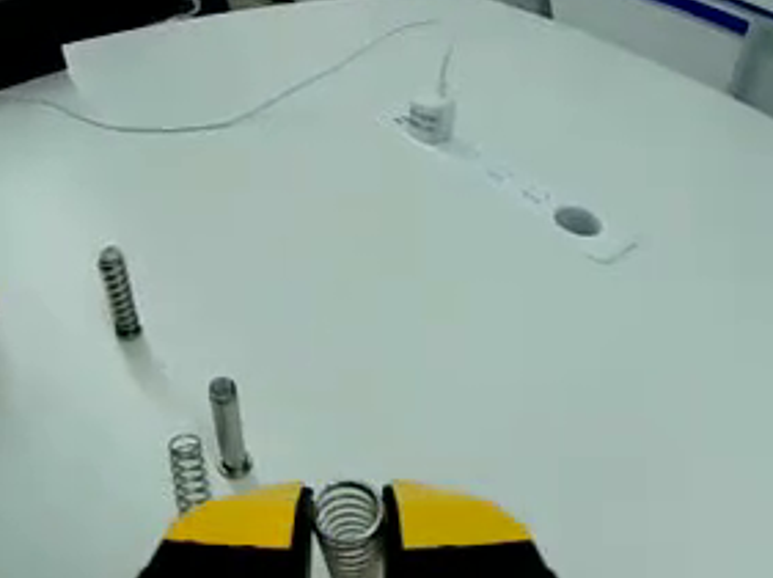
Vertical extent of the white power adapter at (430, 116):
1.6 inches
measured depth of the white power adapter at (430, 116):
20.3 inches
